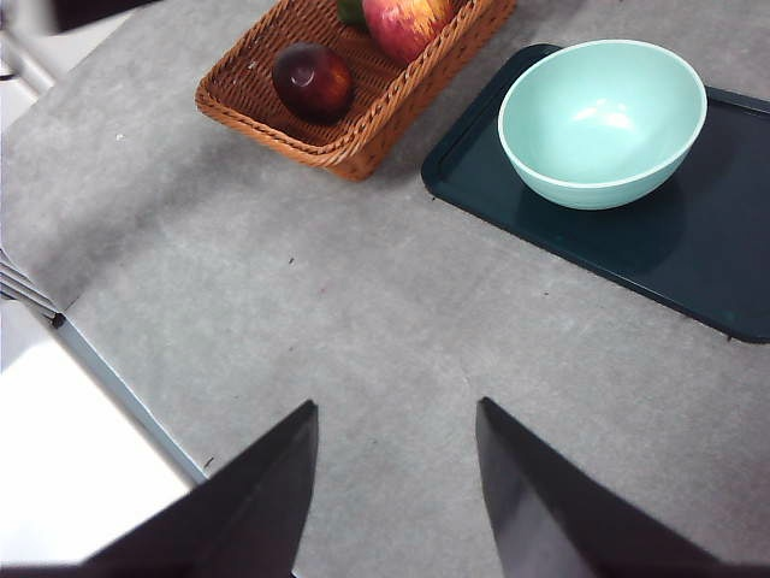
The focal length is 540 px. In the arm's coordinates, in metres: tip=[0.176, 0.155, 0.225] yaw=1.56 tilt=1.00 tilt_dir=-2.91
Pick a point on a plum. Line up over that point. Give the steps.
Plum: at (313, 81)
Spot straight below the gripper: (525, 550)
Gap right in the picture ≈ -0.119 m
Gap up in the picture ≈ 0.342 m
Picture right, in the arm's axes = (cos(yaw), sin(yaw)) = (cos(1.56), sin(1.56)) = (0.011, 1.000)
Picture up, in the arm's axes = (-sin(yaw), cos(yaw)) = (-1.000, 0.011)
Move = gap right · picture right + gap up · picture up = -0.119 · (0.011, 1.000) + 0.342 · (-1.000, 0.011) = (-0.343, -0.115) m
Target = tip + move = (0.176, 0.155) + (-0.343, -0.115) = (-0.167, 0.040) m
Distance to move = √((-0.343)² + (-0.115)²) = 0.362 m
Already lined up (within 0.02 m)? 0.362 ≥ 0.02, so no
